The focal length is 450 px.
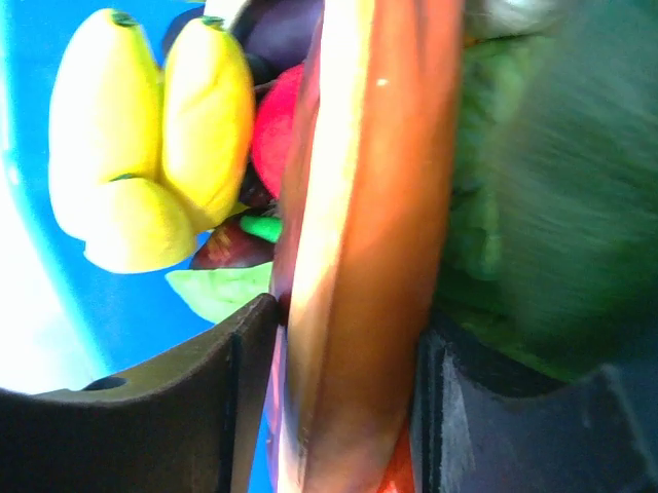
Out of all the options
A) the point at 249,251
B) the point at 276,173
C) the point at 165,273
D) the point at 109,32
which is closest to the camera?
the point at 109,32

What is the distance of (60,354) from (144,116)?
555 mm

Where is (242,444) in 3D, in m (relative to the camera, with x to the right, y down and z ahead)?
(-0.020, 0.047, 0.106)

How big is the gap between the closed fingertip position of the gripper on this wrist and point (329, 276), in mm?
43

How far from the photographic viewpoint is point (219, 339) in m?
0.100

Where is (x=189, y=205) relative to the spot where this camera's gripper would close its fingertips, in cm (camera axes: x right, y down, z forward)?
(-6.1, -3.6, 4.3)

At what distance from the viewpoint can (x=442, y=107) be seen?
10.0cm

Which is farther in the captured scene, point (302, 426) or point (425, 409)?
point (302, 426)

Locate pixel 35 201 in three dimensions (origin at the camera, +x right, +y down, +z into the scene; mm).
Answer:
(-184, -28, 293)

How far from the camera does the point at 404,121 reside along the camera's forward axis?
0.098 meters

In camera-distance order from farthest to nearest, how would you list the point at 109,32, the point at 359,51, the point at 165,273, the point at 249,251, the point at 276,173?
1. the point at 165,273
2. the point at 249,251
3. the point at 276,173
4. the point at 109,32
5. the point at 359,51

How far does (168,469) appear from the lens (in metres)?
0.066

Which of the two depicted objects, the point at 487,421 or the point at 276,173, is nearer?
the point at 487,421

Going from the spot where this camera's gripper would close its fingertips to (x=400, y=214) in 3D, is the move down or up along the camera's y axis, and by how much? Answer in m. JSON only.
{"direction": "up", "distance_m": 0.026}

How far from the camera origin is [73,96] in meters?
0.150

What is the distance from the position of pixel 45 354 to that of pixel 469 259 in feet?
2.063

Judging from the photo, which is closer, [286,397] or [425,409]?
[425,409]

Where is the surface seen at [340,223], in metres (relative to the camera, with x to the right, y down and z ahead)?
(0.003, -0.005, 0.104)

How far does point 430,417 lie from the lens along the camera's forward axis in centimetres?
9.6

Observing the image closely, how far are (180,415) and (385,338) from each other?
0.058m

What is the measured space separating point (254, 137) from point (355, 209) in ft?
0.309

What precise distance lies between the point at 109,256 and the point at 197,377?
5.56 inches

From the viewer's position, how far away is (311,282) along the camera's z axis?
0.367 ft

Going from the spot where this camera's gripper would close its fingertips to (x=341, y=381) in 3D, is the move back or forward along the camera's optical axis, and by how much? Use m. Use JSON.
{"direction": "back", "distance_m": 0.032}

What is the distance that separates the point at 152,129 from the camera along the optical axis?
0.163 m

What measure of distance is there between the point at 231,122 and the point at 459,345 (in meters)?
0.120

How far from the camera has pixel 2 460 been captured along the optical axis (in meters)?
0.040
